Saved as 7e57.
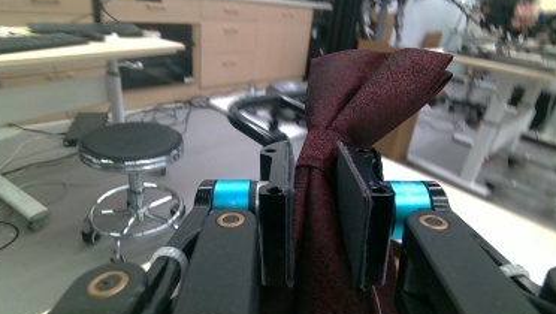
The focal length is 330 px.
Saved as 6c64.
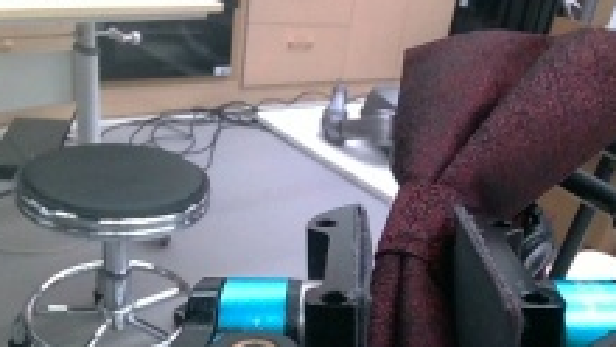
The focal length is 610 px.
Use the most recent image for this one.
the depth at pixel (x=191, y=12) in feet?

approximately 4.7 ft

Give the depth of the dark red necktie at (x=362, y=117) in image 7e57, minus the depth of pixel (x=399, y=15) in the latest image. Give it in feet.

-10.1 ft

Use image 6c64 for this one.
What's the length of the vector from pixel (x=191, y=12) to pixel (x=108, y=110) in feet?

approximately 3.8 ft

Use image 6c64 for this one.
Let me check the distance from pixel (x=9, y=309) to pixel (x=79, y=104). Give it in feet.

approximately 2.1 ft

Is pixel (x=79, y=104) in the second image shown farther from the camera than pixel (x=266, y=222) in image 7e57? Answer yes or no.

yes

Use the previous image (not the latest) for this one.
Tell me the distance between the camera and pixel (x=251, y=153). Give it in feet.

approximately 6.5 ft

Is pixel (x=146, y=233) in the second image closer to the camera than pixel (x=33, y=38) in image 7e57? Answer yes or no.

yes

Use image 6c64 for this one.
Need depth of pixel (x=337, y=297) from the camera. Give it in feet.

approximately 0.3 ft

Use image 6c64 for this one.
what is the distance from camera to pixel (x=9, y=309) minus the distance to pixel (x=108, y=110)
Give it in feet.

approximately -3.8 ft

